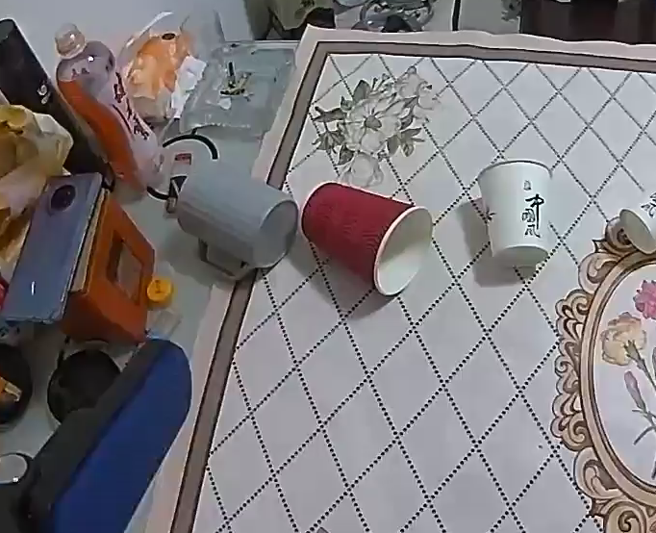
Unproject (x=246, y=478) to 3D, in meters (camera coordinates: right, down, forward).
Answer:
(-0.078, 0.194, 0.514)

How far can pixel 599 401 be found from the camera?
0.482m

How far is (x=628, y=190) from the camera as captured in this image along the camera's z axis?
575 mm

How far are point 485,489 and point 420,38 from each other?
57.2 centimetres

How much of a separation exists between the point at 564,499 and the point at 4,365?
0.580 m

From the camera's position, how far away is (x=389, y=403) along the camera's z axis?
524 mm

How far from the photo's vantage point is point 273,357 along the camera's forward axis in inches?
22.35

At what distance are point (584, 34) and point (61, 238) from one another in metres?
1.167

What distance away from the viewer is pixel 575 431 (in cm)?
47.5

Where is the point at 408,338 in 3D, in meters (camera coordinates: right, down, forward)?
(0.074, 0.068, 0.551)

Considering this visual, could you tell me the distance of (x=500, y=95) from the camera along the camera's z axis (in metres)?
0.673

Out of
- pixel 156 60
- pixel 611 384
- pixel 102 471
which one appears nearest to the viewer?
pixel 102 471

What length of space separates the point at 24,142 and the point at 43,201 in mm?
64

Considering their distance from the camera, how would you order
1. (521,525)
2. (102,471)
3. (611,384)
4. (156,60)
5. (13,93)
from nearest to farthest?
(102,471) → (521,525) → (611,384) → (13,93) → (156,60)

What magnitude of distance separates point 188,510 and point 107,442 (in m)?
0.471

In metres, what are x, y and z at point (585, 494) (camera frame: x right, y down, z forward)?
(0.208, 0.204, 0.445)

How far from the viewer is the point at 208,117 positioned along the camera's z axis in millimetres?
730

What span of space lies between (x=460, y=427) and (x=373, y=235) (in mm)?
187

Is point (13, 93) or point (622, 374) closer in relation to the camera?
point (622, 374)

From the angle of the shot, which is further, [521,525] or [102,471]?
[521,525]

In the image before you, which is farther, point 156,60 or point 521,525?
point 156,60

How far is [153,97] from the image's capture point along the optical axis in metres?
0.726

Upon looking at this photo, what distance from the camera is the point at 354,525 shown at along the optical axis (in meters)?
0.477
